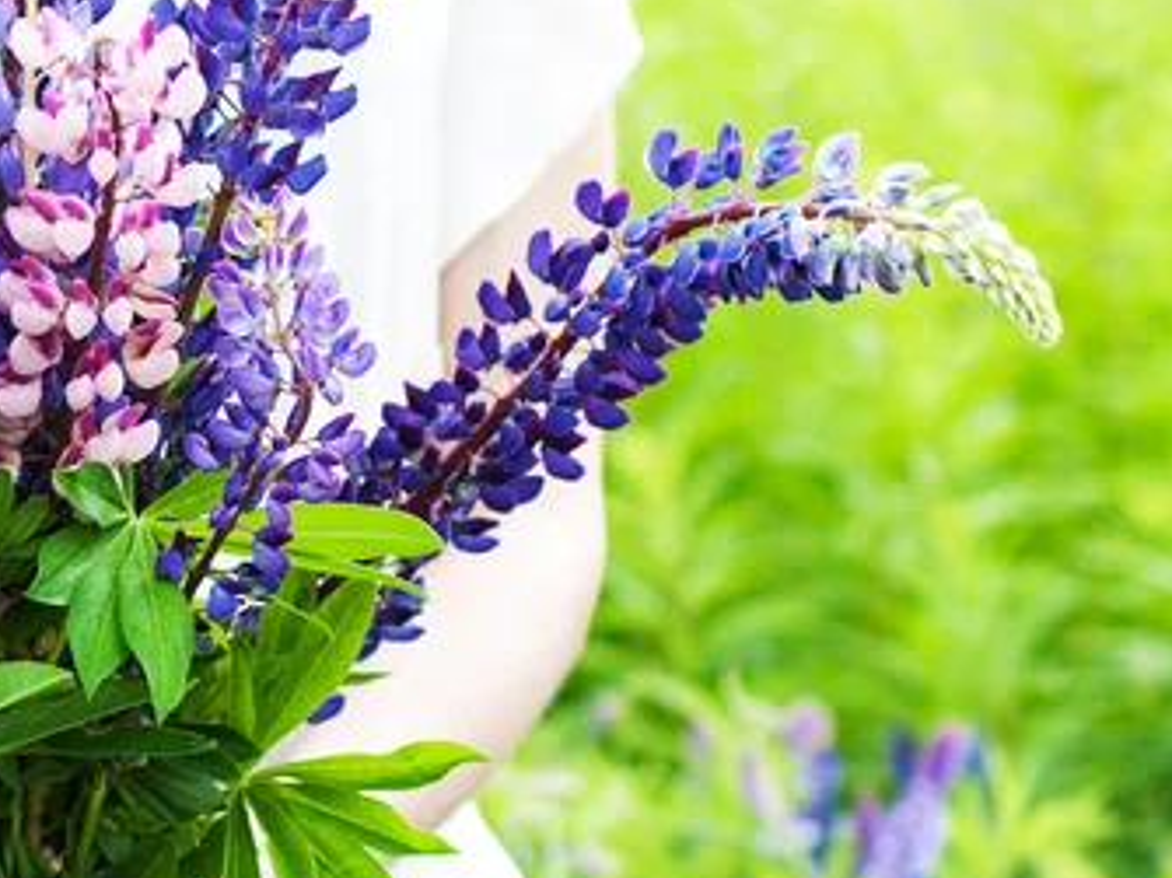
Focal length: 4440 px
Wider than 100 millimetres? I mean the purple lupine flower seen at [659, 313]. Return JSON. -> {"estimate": false}
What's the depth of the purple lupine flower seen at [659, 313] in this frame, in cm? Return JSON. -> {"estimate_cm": 130.8}
